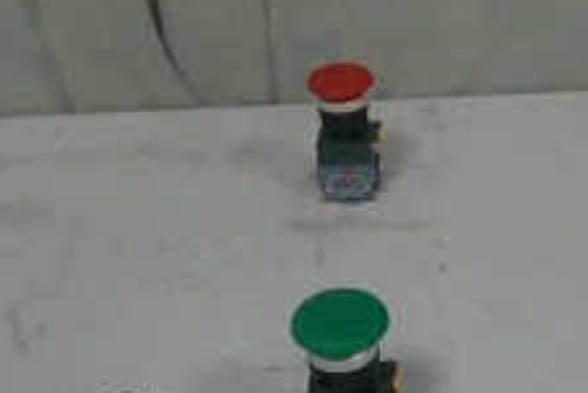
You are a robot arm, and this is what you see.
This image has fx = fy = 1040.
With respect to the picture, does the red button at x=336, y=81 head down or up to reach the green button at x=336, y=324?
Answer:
Down.
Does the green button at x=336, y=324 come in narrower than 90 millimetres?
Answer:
Yes.
